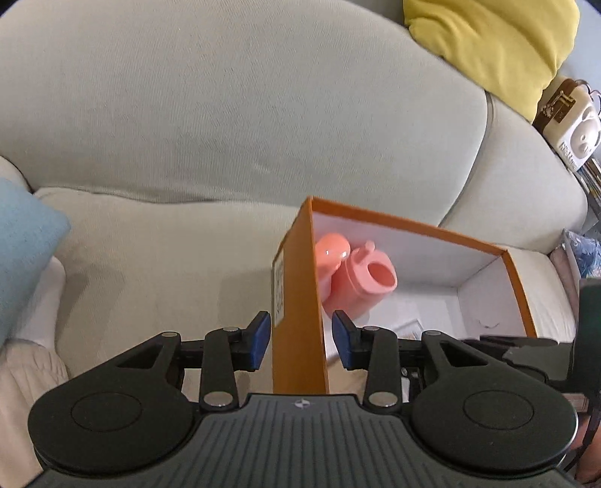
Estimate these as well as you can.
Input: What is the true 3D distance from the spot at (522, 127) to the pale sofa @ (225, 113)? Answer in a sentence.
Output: The real-world distance between the spot at (522, 127) and the pale sofa @ (225, 113) is approximately 551 millimeters.
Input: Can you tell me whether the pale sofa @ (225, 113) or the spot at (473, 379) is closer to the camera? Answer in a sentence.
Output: Of the pale sofa @ (225, 113) and the spot at (473, 379), the one in front from the camera's view is the spot at (473, 379).
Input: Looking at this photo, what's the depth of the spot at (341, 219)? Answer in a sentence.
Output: The distance between the lens and the spot at (341, 219) is 230 millimeters.
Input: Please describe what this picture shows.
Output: A black two-jawed gripper with blue tips is positioned at an open cardboard box with a white interior holding pink objects, on a pale sofa with cushions.
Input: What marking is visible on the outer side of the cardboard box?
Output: A whitish label with dark printing is visible on the outer side of the box.
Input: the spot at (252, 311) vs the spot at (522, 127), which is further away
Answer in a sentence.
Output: Of the spot at (252, 311) and the spot at (522, 127), the more distant from the viewpoint is the spot at (522, 127).
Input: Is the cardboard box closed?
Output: No, the cardboard box is open.
